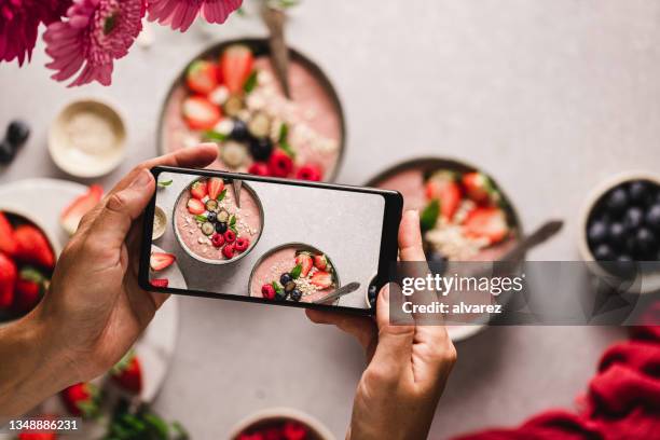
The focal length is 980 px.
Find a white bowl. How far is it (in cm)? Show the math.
Position in the image: (87, 138)
Edges: (65, 172), (110, 105)
Apparent span = sqrt((110 - 65)^2 + (172 - 105)^2) = 81 px
True span ≈ 6.8 cm
Depth = focal length * true span / apparent span = 980 * 6.8 / 81 = 82.3 cm
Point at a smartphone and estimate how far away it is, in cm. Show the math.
Position in the image: (269, 238)
Edges: (143, 230), (396, 249)
Apparent span = sqrt((396 - 143)^2 + (249 - 230)^2) = 254 px
True span ≈ 16.6 cm
Depth = focal length * true span / apparent span = 980 * 16.6 / 254 = 64.0 cm
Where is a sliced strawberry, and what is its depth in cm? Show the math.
Position in the image: (80, 208)
Edges: (63, 227), (100, 186)
Apparent span = sqrt((100 - 63)^2 + (227 - 186)^2) = 55 px
True span ≈ 4.5 cm
Depth = focal length * true span / apparent span = 980 * 4.5 / 55 = 80.2 cm
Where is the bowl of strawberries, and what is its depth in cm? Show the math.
Position in the image: (257, 112)
Edges: (170, 88), (343, 138)
Apparent span = sqrt((343 - 170)^2 + (138 - 88)^2) = 180 px
True span ≈ 14.9 cm
Depth = focal length * true span / apparent span = 980 * 14.9 / 180 = 81.1 cm
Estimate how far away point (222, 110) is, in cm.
82.2
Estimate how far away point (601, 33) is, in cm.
86.2
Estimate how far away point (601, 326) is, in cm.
86.0
